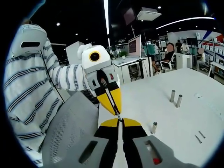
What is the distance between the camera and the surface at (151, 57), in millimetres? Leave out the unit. 2081
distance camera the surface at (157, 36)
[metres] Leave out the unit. 1.466
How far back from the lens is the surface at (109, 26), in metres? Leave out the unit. 3.047
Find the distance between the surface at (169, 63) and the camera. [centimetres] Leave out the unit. 175.0
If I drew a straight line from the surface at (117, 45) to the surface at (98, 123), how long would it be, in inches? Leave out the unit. 210.6
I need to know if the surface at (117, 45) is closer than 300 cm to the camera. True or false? false
